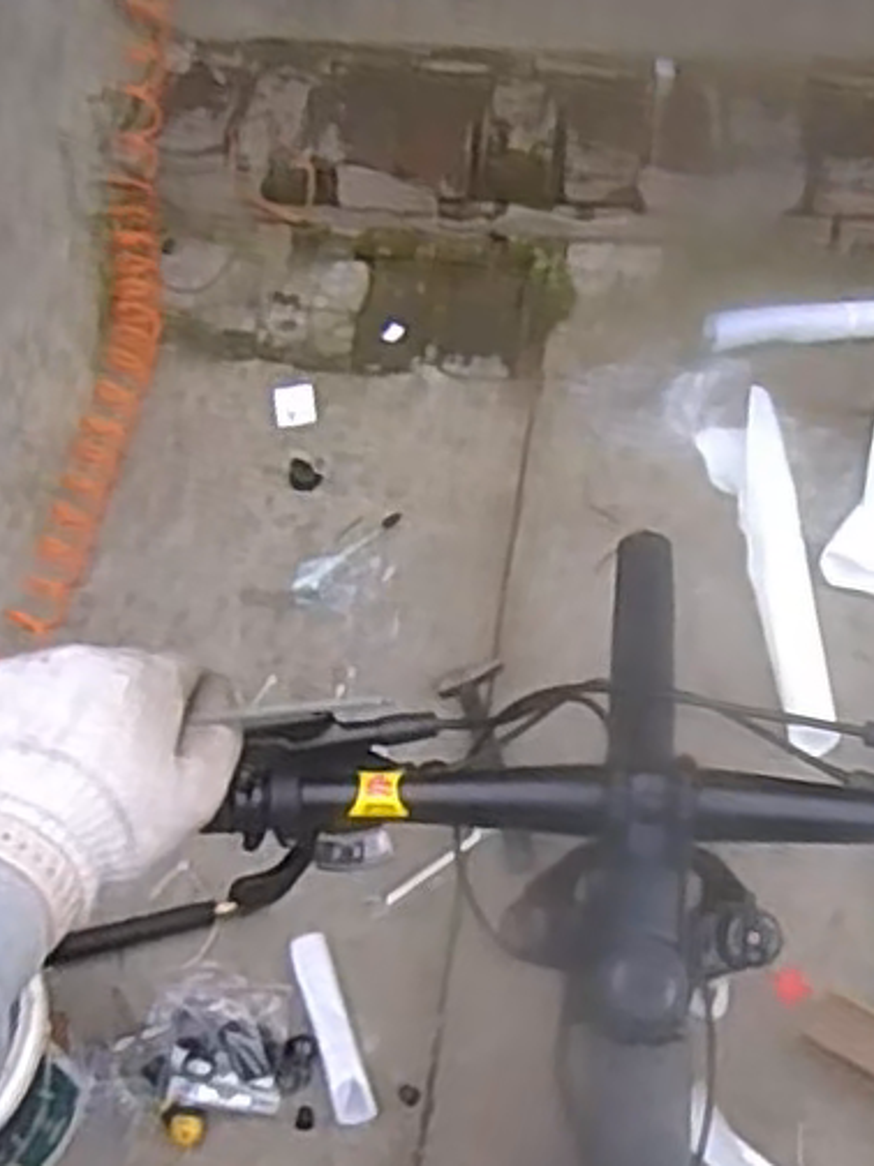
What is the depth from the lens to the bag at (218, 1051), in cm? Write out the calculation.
Opposite edges: (146, 1041), (316, 1041)
Real size across the view ≈ 18.6 cm
Apparent size = 316 − 146 = 170 px
Focal length ≈ 1420 px
Depth = focal length × real size ÷ apparent size = 1420 × 18.6 ÷ 170 = 155.4 cm
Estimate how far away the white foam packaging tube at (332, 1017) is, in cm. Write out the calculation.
Opposite edges: (305, 933), (359, 1125)
Real size across the view ≈ 22.0 cm
Apparent size = √((359 − 305)² + (1125 − 933)²) = 199 px
Depth = focal length × real size ÷ apparent size = 1420 × 22.0 ÷ 199 = 157.0 cm
